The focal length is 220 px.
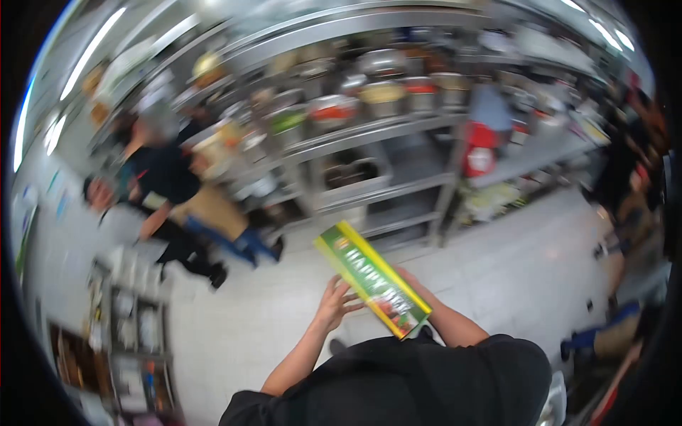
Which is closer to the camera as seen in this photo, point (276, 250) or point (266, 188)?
point (266, 188)

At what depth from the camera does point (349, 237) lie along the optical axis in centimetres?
55.1

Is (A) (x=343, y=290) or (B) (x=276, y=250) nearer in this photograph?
(A) (x=343, y=290)

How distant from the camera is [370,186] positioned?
804mm

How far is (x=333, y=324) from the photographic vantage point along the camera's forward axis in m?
0.472

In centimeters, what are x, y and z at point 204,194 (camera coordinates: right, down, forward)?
(-80.6, -6.2, 107.0)

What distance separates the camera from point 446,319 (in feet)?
1.384

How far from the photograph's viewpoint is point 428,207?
3.645 feet

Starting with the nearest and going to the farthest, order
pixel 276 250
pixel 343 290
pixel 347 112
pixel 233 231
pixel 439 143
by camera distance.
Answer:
pixel 343 290 < pixel 347 112 < pixel 439 143 < pixel 233 231 < pixel 276 250

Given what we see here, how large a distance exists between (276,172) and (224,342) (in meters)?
1.516

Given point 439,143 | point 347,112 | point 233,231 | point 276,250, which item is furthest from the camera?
point 276,250

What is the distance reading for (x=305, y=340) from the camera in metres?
0.428

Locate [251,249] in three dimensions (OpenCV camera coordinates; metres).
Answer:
(-0.796, 0.377, 1.736)

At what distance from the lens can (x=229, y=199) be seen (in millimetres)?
1235

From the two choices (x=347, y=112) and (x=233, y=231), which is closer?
(x=347, y=112)

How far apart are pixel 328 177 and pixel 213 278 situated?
165.9 cm

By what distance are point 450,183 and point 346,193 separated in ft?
1.464

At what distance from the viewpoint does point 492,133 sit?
732 millimetres

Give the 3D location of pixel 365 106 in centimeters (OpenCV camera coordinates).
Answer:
(5.9, -28.2, 57.3)

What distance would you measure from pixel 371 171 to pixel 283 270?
1.316m

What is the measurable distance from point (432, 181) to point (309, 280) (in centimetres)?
136.9

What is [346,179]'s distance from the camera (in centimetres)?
81.8

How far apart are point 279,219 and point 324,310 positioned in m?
1.464
